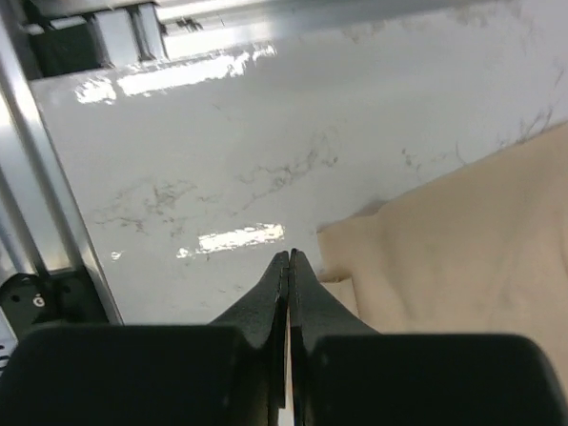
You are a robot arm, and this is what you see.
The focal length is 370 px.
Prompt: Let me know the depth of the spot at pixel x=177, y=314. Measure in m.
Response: 0.315 metres

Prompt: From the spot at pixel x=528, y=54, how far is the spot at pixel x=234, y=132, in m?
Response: 0.213 metres

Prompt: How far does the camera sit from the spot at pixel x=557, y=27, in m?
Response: 0.250 metres

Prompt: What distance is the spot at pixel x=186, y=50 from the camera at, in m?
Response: 0.262 metres

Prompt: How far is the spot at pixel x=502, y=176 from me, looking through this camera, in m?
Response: 0.283 metres

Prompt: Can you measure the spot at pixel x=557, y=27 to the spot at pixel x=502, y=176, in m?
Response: 0.107 metres

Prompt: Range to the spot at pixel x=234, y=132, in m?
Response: 0.265 metres

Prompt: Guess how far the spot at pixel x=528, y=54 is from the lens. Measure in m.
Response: 0.255 metres

